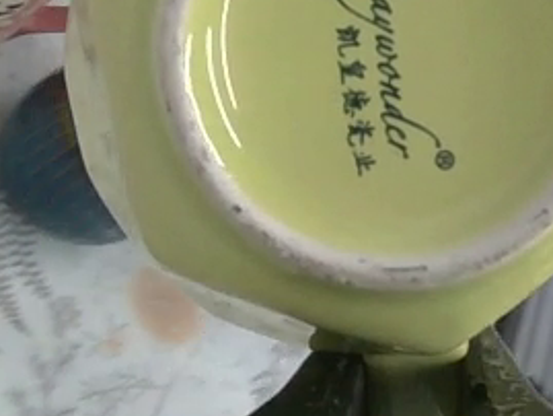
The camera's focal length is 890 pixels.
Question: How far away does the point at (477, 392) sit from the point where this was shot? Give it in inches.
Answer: 4 inches.

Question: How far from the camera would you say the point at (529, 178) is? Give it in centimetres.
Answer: 9 centimetres.

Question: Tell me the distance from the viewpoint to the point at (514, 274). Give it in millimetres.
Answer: 97 millimetres.

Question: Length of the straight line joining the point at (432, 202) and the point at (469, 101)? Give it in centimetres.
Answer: 1 centimetre.

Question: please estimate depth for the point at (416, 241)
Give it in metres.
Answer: 0.09 metres.

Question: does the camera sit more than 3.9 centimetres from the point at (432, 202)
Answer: Yes.

